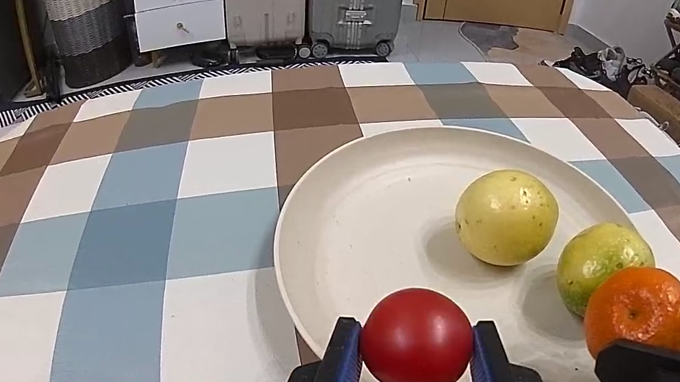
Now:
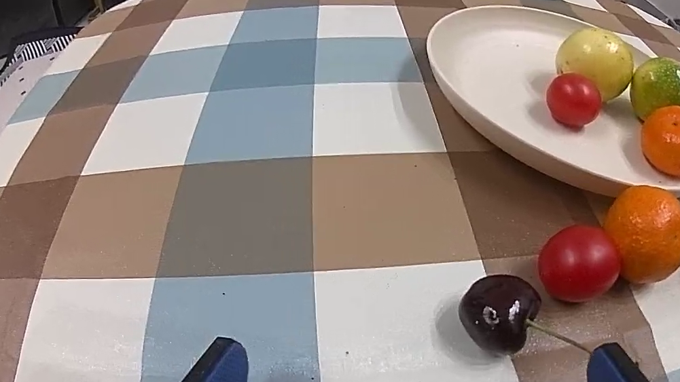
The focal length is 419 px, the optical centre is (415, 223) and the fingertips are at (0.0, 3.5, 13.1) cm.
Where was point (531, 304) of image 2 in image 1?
out of view
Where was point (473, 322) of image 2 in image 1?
out of view
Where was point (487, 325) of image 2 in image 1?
out of view
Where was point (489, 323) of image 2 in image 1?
out of view
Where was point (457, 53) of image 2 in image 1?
[325, 214]
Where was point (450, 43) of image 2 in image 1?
[315, 204]
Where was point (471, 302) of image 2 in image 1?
out of view
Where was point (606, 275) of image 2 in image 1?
out of view
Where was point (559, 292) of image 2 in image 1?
out of view
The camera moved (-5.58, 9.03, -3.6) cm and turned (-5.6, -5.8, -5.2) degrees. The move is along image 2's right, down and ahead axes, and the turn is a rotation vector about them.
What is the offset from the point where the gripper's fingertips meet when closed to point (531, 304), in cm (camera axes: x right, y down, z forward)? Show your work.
Match in image 1: out of view, so can't triangulate
Estimated depth ~ 14.9 cm
Right of the camera ~ 4.3 cm
Down from the camera ~ 3.0 cm
From the fingertips = (right, down, depth) - fingertips = (4.3, 3.0, 14.9) - (0.0, 3.5, 13.1) = (4.3, -0.5, 1.8) cm
Would closing now pinch that exact spot? no
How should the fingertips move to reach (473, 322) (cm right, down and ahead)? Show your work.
Match in image 1: out of view, so can't triangulate
Estimated depth ~ 14.7 cm
Right of the camera = (x - centre x) * depth / focal length = (473 - 415) * 14.7 / 419 = 2.0 cm
Down from the camera = (y - centre y) * depth / focal length = (322 - 223) * 14.7 / 419 = 3.5 cm
From the fingertips = (right, down, depth) - fingertips = (2.0, 3.5, 14.7) - (0.0, 3.5, 13.1) = (2.0, 0.0, 1.6) cm
Would closing now pinch that exact spot? no
